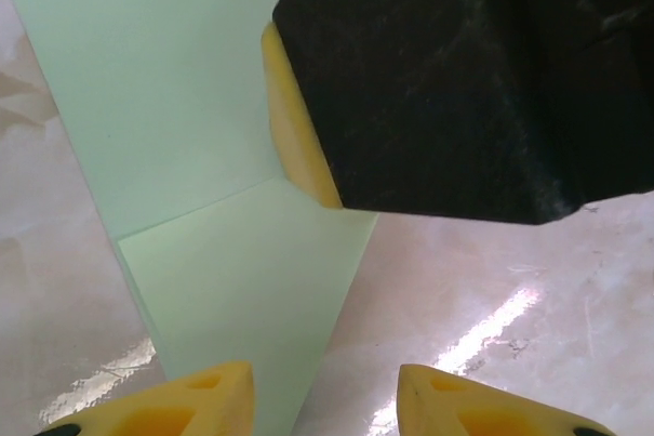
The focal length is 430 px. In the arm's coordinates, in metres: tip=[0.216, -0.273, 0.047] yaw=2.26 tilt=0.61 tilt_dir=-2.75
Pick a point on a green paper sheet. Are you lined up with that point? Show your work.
Green paper sheet: pixel (242, 278)
Spot straight below the gripper: (303, 357)
Error right in the image ~ -0.019 m
Error up in the image ~ 0.023 m
Image right, in the arm's axes = (cos(yaw), sin(yaw)) = (cos(2.26), sin(2.26)) = (-0.636, 0.772)
Image up, in the arm's axes = (-sin(yaw), cos(yaw)) = (-0.772, -0.636)
Move = error right * image right + error up * image up = -0.019 * (-0.636, 0.772) + 0.023 * (-0.772, -0.636) = (-0.006, -0.029) m
Goal = tip + move = (0.216, -0.273) + (-0.006, -0.029) = (0.210, -0.302) m
Distance to move = sqrt((-0.006)**2 + (-0.029)**2) = 0.030 m
Lined up (within 0.02 m)? 0.030 >= 0.02, so no
